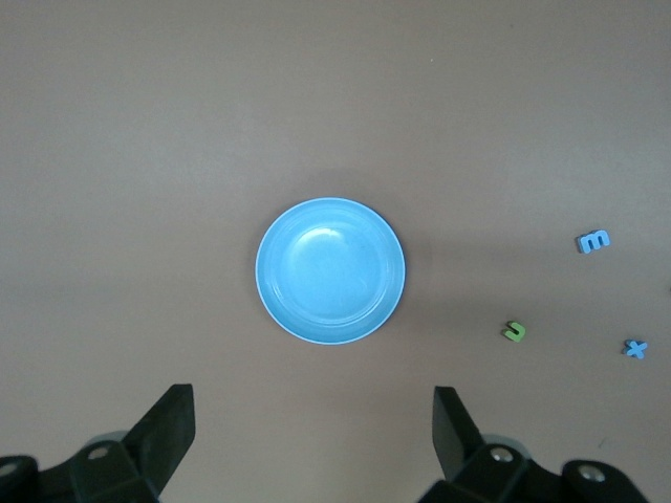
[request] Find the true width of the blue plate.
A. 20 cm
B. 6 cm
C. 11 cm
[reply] A
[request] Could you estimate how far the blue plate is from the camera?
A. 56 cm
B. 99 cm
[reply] A
